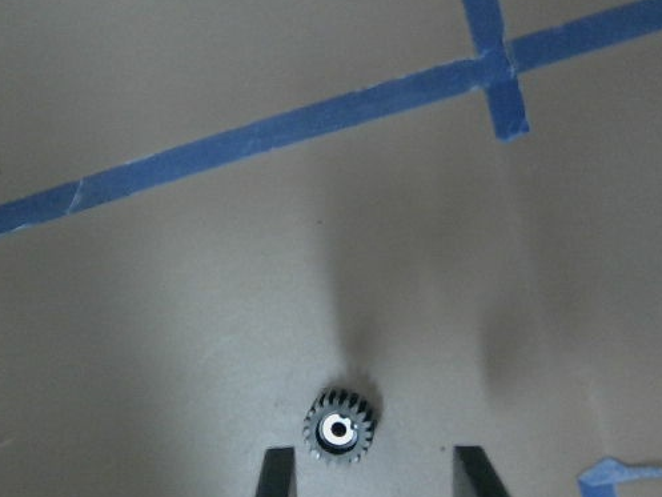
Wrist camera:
[request] How far off is the point at <552, 271> from whoever took this picture, in millimetres? Answer in JSON.
[reply] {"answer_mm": 183}
[request] How much distance separates the camera from the point at <381, 225>, in millimetres? Answer in JSON.
[reply] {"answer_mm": 189}
[request] What is the distance between the camera and the point at <217, 81>, in millimetres? Answer in JSON.
[reply] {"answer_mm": 193}
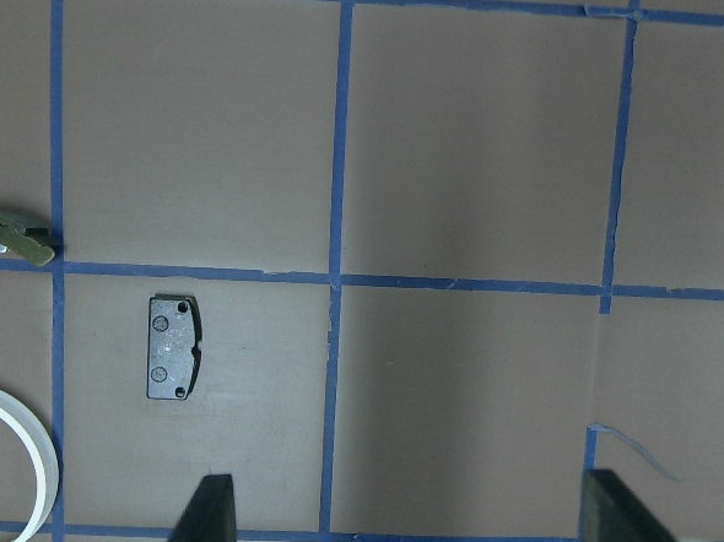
[request] How far off is the point at <519, 96> from whoever took this picture, in millimetres? Answer in JSON.
[reply] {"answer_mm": 490}
[request] How much distance separates the camera from the point at <135, 448>, in millimetres? Answer in JSON.
[reply] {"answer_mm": 506}
[request] What is the distance between the camera and the point at <468, 76>, in millimetres? Answer in JSON.
[reply] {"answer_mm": 487}
